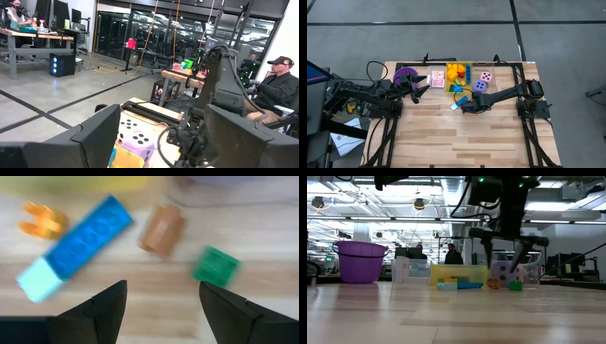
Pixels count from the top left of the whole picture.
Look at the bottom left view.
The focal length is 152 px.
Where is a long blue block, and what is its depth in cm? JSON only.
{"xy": [89, 236], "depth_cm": 15.1}
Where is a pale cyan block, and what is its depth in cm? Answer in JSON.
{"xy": [39, 280], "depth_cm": 15.7}
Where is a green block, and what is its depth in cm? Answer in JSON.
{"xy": [215, 266], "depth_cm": 12.5}
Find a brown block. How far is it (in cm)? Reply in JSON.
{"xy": [163, 231], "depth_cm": 13.0}
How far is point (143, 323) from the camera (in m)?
0.157
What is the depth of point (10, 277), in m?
0.176
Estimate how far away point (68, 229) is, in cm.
16.5
